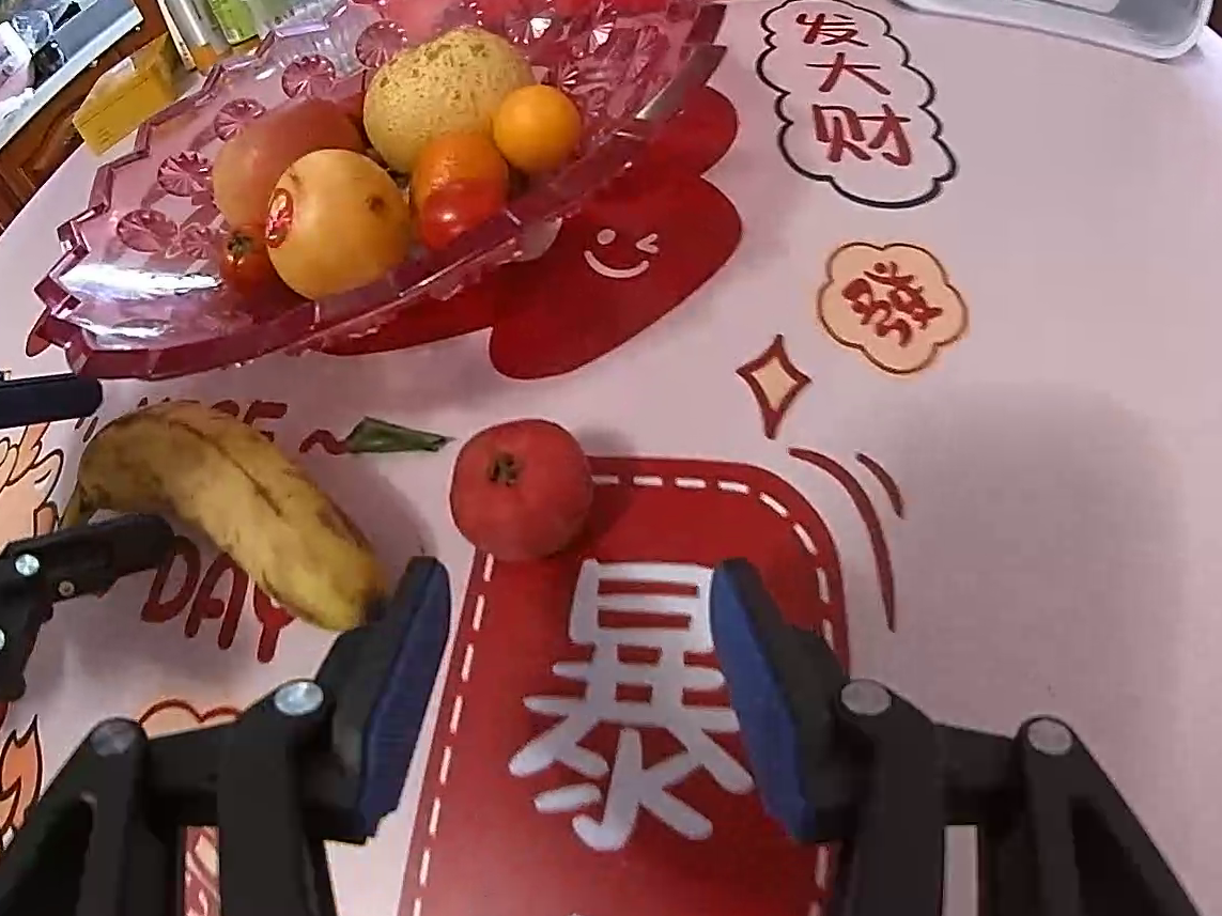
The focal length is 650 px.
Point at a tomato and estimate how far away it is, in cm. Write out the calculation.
Pixel: (454, 208)
Opposite edges: (419, 231), (498, 183)
Size in pixels = sqrt((498 - 419)^2 + (231 - 183)^2) = 92 px
Physical size: about 2.9 cm
Distance from the camera = focal length * physical size / size in pixels = 650 * 2.9 / 92 = 20.5 cm
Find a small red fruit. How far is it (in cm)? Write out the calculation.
Pixel: (520, 479)
Opposite edges: (450, 497), (592, 483)
Size in pixels = sqrt((592 - 450)^2 + (497 - 483)^2) = 143 px
Physical size: about 3.3 cm
Distance from the camera = focal length * physical size / size in pixels = 650 * 3.3 / 143 = 15.0 cm
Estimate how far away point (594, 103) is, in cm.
23.8
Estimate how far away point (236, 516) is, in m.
0.15
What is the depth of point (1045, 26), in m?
0.28
